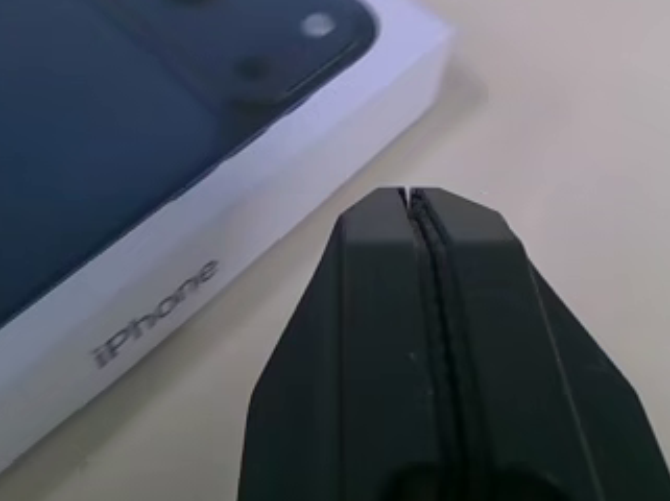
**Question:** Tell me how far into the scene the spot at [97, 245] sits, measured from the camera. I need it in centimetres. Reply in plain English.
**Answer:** The estimated depth of the spot at [97, 245] from the camera is 12.9 cm.

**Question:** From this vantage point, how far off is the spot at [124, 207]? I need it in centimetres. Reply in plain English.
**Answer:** The spot at [124, 207] is at a depth of 13.2 cm.

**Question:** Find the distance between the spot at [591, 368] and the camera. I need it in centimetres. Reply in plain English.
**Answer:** Relative to the camera, the spot at [591, 368] sits at a depth of 6.8 cm.

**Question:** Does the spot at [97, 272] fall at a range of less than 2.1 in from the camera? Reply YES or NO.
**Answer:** NO

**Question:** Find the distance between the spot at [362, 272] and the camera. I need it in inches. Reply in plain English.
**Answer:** The z-distance from the camera to the spot at [362, 272] is 2.9 in.

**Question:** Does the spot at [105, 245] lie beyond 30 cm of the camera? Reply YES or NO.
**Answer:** NO

